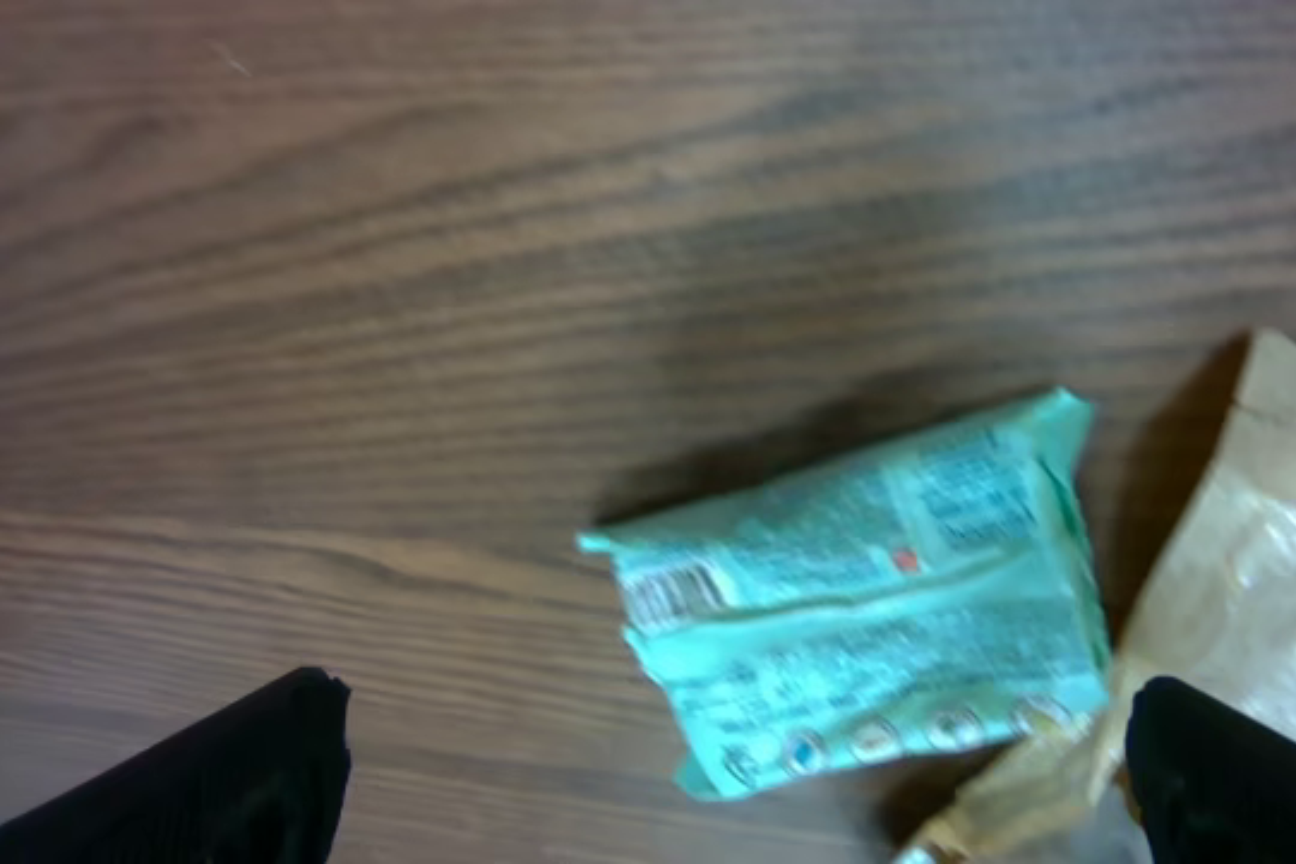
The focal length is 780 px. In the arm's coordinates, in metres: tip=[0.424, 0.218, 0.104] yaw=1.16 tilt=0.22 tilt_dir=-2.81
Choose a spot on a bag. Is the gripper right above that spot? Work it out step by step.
Bag: at (1292, 598)
Where the gripper would land: (815, 481)
Error right in the image ≈ 0.090 m
Error up in the image ≈ -0.008 m
Image right, in the arm's axes = (cos(yaw), sin(yaw)) = (cos(1.16), sin(1.16)) = (0.399, 0.917)
Image up, in the arm's axes = (-sin(yaw), cos(yaw)) = (-0.917, 0.399)
Move = error right · image right + error up · image up = 0.090 · (0.399, 0.917) + (-0.008) · (-0.917, 0.399) = (0.043, 0.079) m
New position = tip + move = (0.424, 0.218) + (0.043, 0.079) = (0.467, 0.297) m
Distance to move = √(0.043² + 0.079²) = 0.090 m
Lined up (within 0.02 m)? 0.090 ≥ 0.02, so no
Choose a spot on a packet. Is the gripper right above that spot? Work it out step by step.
Packet: at (860, 589)
Where the gripper would land: (815, 481)
Error right in the image ≈ 0.010 m
Error up in the image ≈ -0.024 m
Image right, in the arm's axes = (cos(yaw), sin(yaw)) = (cos(1.16), sin(1.16)) = (0.399, 0.917)
Image up, in the arm's axes = (-sin(yaw), cos(yaw)) = (-0.917, 0.399)
Move = error right · image right + error up · image up = 0.010 · (0.399, 0.917) + (-0.024) · (-0.917, 0.399) = (0.026, 0.000) m
New position = tip + move = (0.424, 0.218) + (0.026, 0.000) = (0.450, 0.218) m
Distance to move = √(0.026² + 0.000²) = 0.026 m
Lined up (within 0.02 m)? 0.026 ≥ 0.02, so no
